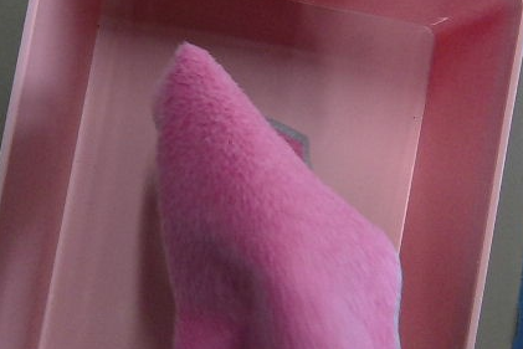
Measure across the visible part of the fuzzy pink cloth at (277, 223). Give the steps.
Actual size ~ 8.4 cm
Opposite edges: (160, 228), (368, 220)
Apparent size = sqrt((368 - 160)**2 + (228 - 220)**2) = 208 px
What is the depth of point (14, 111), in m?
0.272
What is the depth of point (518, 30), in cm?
29.7
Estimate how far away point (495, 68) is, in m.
0.312
